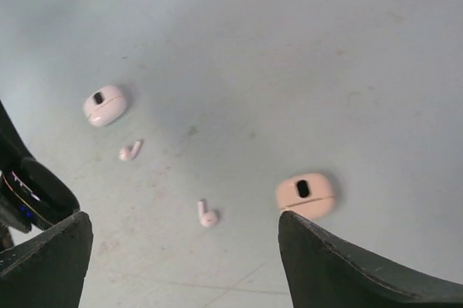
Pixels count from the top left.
side-to-side offset of the white earbud seen at (130,150) from fingertips
Left by 6.6 cm.
how far is the white charging case seen at (105,105) off the gripper centerline, left or right?
Left by 9.8 cm.
Quick check: fingertips to the white charging case seen at (105,105), along the approach axis, how far?
About 26.6 cm.
Which way is the closed beige charging case seen at (304,194) from the fingertips, left or right, and how far?
Right by 11.6 cm.
